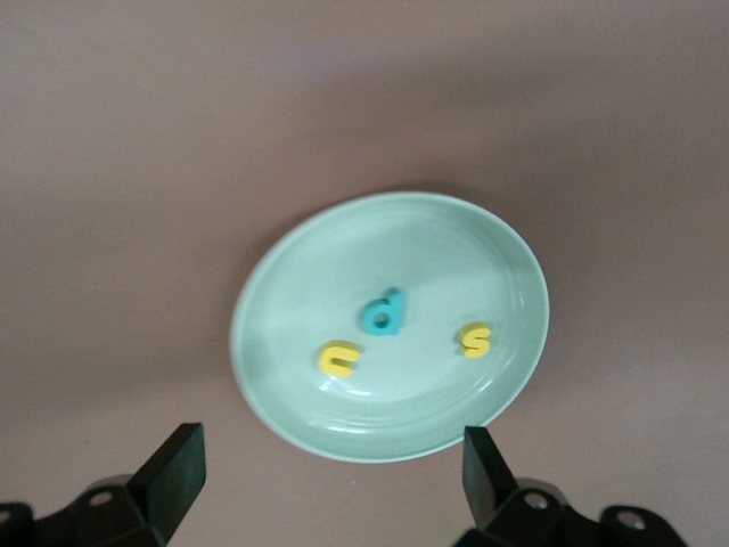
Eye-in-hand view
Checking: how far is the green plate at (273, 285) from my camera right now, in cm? Around 26.1 cm.
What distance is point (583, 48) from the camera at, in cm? Looks like 23.8 cm.
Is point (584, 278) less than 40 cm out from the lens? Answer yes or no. Yes
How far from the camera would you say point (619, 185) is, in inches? Estimated at 10.9 in.
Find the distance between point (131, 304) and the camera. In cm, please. Looks like 27.1 cm.
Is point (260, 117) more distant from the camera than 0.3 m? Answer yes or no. No
